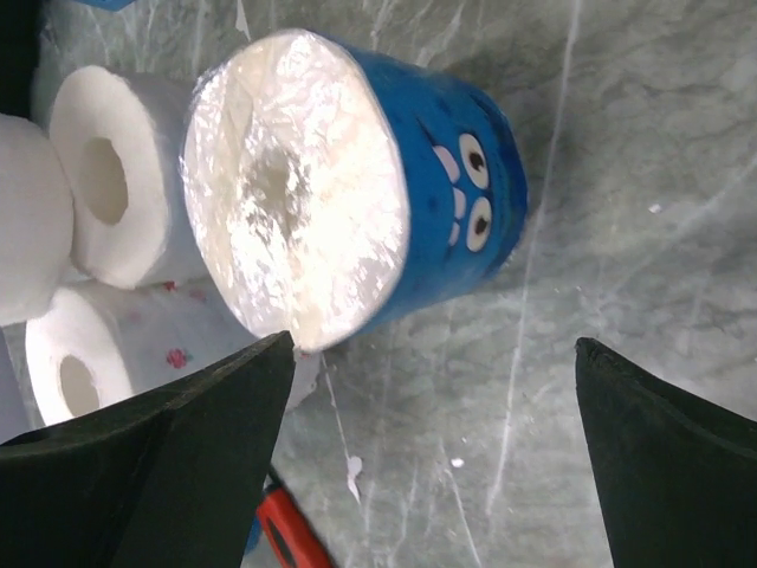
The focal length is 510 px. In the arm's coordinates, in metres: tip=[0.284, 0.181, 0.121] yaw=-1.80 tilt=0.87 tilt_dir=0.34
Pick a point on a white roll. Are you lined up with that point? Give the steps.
White roll: pixel (4, 195)
Spot straight below the gripper: (565, 287)
Error right in the image ≈ -0.212 m
Error up in the image ≈ 0.043 m
Image right, in the arm's axes = (cos(yaw), sin(yaw)) = (cos(-1.80), sin(-1.80)) = (-0.227, -0.974)
Image up, in the arm's axes = (-sin(yaw), cos(yaw)) = (0.974, -0.227)
Move = error right × image right + error up × image up = -0.212 × (-0.227, -0.974) + 0.043 × (0.974, -0.227) = (0.090, 0.197) m
Goal = tip + move = (0.284, 0.181) + (0.090, 0.197) = (0.374, 0.378) m
Length of the move = √(0.090² + 0.197²) = 0.217 m
Lined up (within 0.02 m)? 0.217 ≥ 0.02, so no
